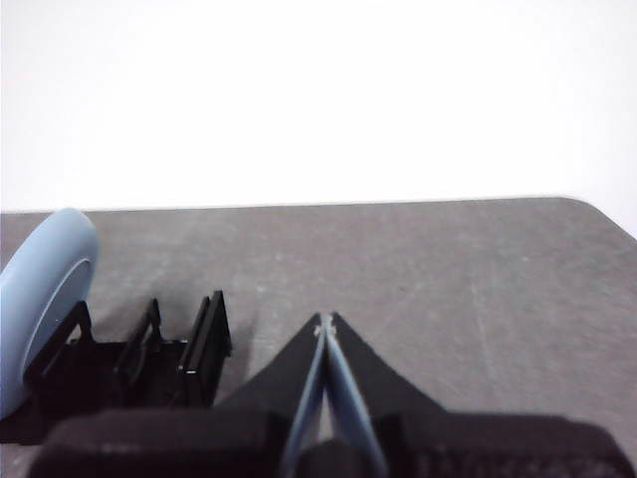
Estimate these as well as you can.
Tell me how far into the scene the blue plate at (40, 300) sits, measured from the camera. around 0.336 m
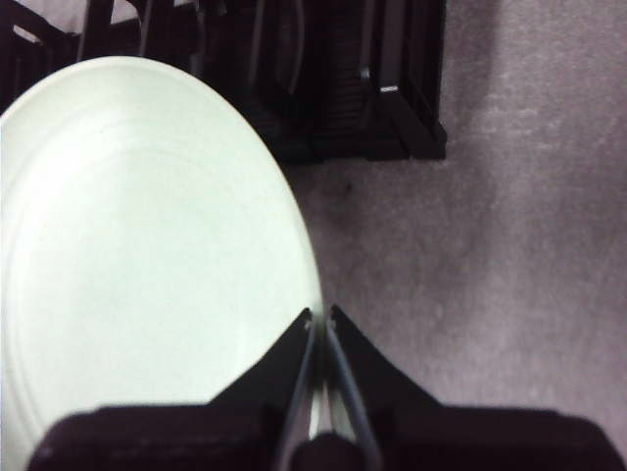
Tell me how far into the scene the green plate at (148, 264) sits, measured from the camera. around 0.178 m
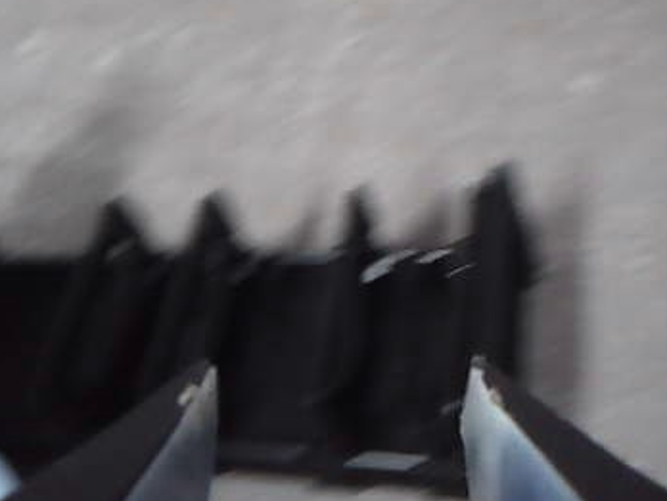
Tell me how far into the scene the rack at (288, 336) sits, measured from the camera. around 0.422 m
